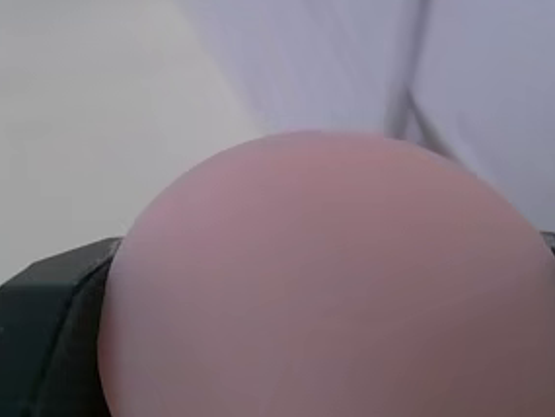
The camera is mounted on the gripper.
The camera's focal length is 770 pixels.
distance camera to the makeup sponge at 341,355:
8 centimeters
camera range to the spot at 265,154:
10 centimeters
